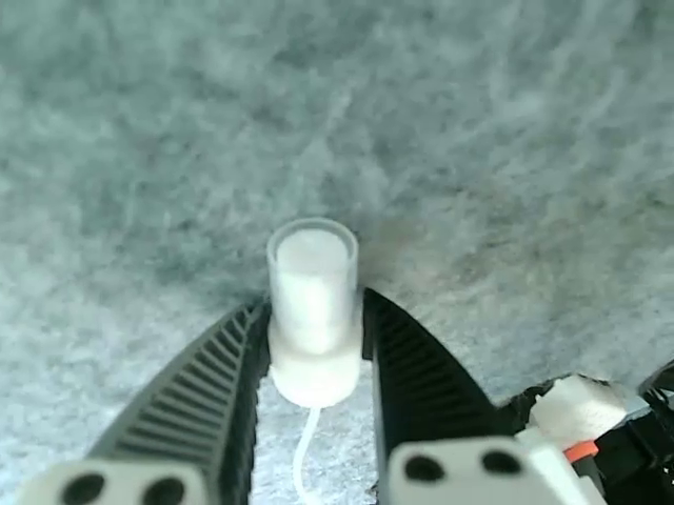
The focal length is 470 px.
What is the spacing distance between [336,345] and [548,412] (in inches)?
5.89

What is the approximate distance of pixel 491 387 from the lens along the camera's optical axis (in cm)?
18.9

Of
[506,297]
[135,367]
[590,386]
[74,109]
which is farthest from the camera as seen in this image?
[590,386]

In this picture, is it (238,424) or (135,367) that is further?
(135,367)

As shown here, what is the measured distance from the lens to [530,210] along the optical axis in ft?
0.41

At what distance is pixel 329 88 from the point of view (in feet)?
0.29

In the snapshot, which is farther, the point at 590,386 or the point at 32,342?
the point at 590,386

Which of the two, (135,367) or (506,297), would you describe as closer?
(135,367)

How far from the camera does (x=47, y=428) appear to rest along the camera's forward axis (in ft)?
0.43

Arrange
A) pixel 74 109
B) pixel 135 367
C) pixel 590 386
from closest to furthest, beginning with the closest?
pixel 74 109
pixel 135 367
pixel 590 386

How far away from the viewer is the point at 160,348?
0.12m

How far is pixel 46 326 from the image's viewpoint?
0.11m

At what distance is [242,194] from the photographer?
0.10 meters

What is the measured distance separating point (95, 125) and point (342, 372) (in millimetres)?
78

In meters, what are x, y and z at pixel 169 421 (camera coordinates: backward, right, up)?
(-0.087, -0.030, -0.030)

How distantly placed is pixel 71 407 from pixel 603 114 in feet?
0.50

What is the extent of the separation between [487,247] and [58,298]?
0.347 ft

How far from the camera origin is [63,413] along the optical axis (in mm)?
128

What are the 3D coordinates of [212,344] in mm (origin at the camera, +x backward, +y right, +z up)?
(-106, -27, -20)

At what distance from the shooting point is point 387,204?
0.364 ft

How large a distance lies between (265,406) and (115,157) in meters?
0.10

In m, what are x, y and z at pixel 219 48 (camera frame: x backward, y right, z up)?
(-0.080, -0.019, 0.034)

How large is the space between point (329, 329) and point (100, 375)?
0.201ft
